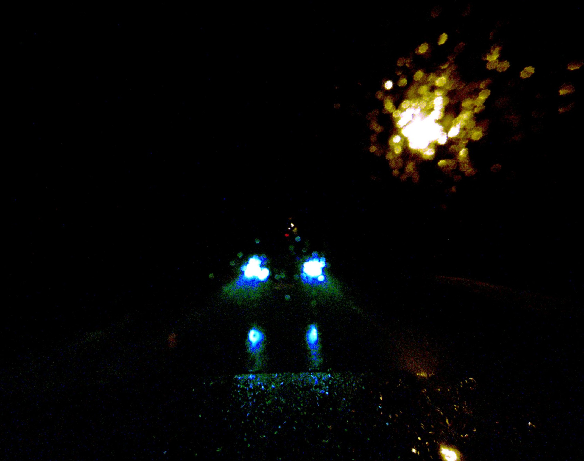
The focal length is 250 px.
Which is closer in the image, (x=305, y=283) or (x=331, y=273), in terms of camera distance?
(x=305, y=283)

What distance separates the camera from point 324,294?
7442mm

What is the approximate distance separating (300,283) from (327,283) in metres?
3.78

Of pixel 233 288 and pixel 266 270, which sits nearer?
pixel 266 270

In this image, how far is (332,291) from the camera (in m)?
7.93

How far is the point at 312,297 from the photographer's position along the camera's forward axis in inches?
231

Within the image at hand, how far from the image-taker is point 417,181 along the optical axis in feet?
49.4

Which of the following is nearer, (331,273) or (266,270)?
(266,270)

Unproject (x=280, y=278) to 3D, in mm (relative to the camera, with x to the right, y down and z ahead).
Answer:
(-257, 1091, 5634)

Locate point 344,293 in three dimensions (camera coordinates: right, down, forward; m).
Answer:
(1.61, 1.92, 7.62)

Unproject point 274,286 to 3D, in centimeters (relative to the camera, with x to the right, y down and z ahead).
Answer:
(-41, 130, 569)

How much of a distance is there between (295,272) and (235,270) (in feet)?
29.0

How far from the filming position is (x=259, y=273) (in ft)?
19.0

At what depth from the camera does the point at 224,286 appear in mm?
8758

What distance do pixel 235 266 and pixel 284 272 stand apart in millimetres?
11121

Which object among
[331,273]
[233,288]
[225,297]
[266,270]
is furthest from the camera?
[331,273]

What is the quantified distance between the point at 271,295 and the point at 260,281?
1.45ft

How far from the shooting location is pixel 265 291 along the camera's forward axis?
5.59 m

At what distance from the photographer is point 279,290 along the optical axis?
555 centimetres

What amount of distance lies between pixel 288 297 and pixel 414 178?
1314 cm

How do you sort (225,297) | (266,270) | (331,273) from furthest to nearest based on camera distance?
(331,273), (225,297), (266,270)

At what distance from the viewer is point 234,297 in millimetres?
7237

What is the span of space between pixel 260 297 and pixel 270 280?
46 cm
